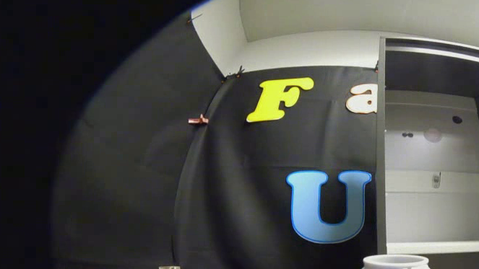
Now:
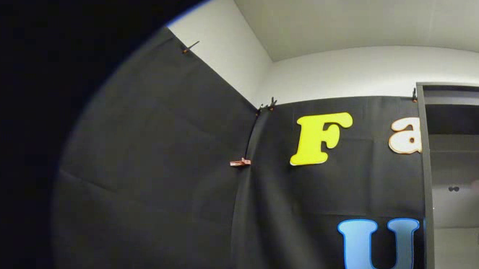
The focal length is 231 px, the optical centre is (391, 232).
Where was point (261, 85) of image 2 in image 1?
[233, 58]
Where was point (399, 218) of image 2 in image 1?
[351, 170]
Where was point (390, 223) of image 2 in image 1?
[341, 175]
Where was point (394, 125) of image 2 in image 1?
[354, 89]
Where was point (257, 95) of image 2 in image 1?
[228, 66]
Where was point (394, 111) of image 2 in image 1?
[355, 78]
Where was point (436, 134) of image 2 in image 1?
[393, 90]
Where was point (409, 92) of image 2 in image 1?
[372, 64]
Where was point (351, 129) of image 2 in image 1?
[311, 91]
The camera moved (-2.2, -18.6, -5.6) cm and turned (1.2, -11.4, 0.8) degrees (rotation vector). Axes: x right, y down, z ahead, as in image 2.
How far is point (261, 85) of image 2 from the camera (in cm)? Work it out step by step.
Match in image 1: (233, 58)
Lens distortion: too large to triangulate
Depth ≈ 106.4 cm
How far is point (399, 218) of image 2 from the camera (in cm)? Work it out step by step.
Match in image 1: (351, 170)
Lens distortion: too large to triangulate
Depth ≈ 92.6 cm
